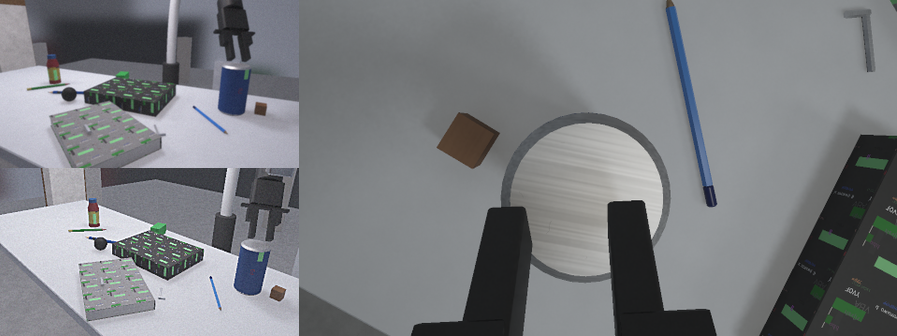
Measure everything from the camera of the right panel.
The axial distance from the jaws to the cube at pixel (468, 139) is 10.2 centimeters.
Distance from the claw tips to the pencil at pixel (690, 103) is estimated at 15.9 centimeters.
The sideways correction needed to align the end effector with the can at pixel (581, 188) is 0.5 centimeters to the right.
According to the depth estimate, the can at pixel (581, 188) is 15.9 centimeters from the camera.
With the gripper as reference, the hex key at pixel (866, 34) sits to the right.
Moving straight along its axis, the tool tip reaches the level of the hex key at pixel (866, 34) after 16.8 centimeters.
